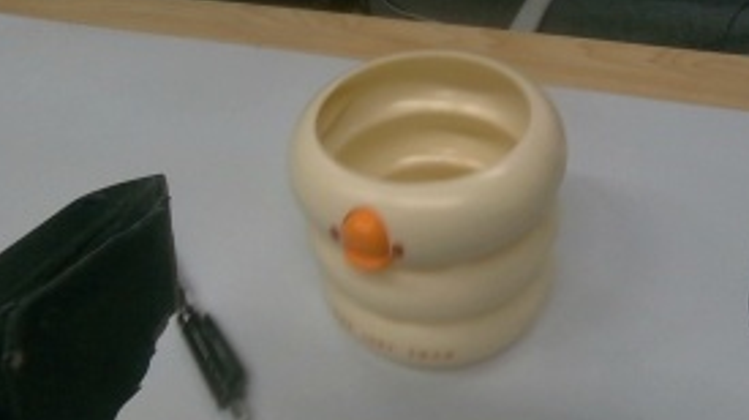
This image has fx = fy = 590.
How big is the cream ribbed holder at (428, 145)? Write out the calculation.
True span ≈ 12.5 cm
Edges: (427, 53), (427, 364)
Span in the image = 364 - 53 = 311 px
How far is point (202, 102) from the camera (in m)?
0.410
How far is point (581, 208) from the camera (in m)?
0.305
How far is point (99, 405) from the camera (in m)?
0.069
